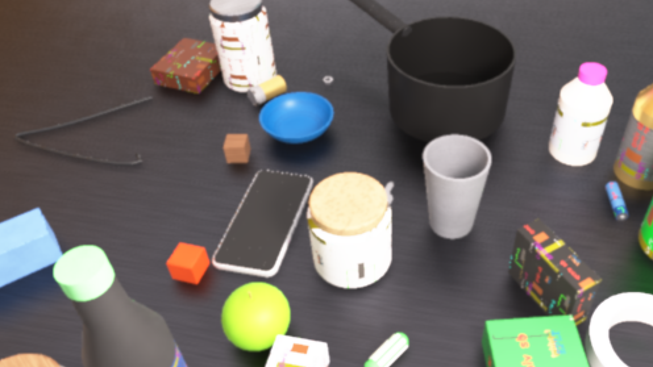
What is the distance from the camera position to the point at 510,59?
2.602 feet

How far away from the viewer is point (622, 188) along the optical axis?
0.71 meters

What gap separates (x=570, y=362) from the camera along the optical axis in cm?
52.2

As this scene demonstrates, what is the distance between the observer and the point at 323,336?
0.61m

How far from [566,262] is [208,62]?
596mm

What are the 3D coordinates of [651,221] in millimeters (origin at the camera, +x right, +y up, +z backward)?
(344, -41, -615)

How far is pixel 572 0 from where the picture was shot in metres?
1.03

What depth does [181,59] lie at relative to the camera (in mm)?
929

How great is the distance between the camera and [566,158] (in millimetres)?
744

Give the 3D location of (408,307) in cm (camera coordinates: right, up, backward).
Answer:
(8.5, -12.7, -62.4)

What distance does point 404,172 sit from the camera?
2.500 feet

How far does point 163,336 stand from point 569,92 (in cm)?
51.9
